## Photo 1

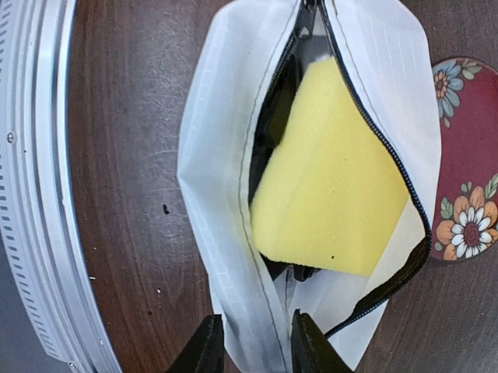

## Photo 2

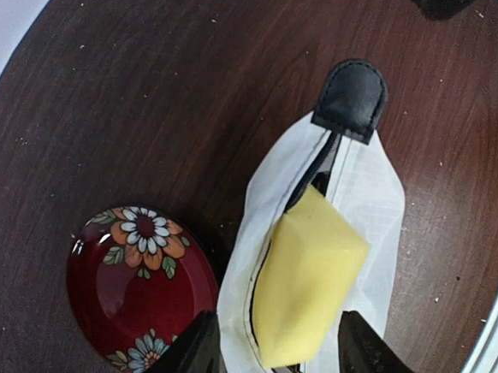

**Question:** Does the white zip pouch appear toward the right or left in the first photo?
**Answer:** right

